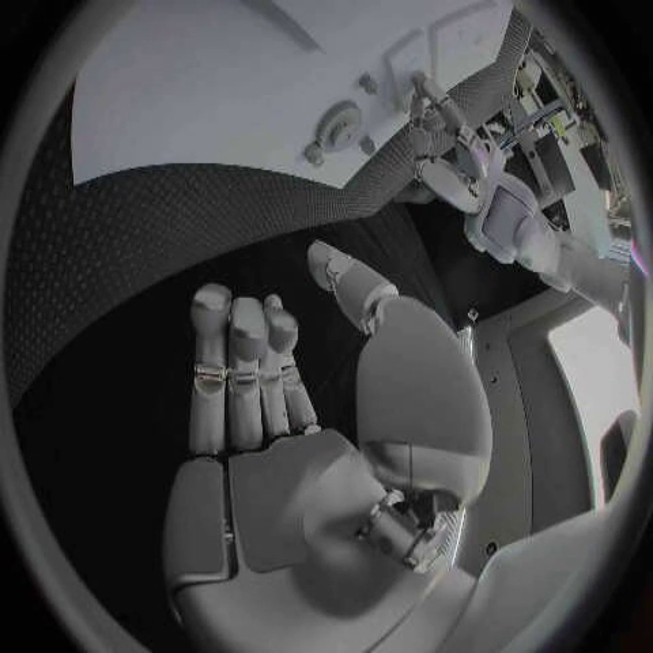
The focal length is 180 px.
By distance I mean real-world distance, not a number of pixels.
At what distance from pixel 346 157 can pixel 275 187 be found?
0.12m

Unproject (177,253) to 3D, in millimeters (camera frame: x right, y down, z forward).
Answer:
(-176, -71, 177)

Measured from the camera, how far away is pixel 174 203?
0.402 feet

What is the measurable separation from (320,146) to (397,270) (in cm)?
166.8

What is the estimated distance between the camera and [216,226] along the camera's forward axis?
0.20 metres

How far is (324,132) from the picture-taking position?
0.16 metres

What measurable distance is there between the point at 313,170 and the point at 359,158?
10.2 cm

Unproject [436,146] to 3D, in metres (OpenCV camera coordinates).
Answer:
(0.330, -0.413, 0.367)

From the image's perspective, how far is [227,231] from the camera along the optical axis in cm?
22.4

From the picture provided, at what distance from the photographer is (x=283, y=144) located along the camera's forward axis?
156 mm

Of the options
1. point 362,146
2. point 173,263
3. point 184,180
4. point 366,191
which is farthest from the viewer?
point 366,191

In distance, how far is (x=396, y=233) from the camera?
1.81 metres

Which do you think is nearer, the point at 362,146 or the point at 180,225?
the point at 180,225

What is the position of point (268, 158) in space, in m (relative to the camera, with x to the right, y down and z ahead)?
(-0.056, -0.144, 0.161)

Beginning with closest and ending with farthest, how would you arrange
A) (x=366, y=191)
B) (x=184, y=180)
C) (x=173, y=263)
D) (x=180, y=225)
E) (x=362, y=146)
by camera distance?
(x=184, y=180) < (x=180, y=225) < (x=173, y=263) < (x=362, y=146) < (x=366, y=191)

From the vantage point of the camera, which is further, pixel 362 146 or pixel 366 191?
pixel 366 191

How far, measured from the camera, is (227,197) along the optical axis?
0.565 feet

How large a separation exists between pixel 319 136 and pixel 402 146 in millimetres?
255

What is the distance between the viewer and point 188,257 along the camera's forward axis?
0.20m

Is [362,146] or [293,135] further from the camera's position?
[362,146]

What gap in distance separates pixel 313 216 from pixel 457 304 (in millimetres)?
2825

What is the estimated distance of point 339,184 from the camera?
316mm

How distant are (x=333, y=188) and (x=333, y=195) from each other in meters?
0.03
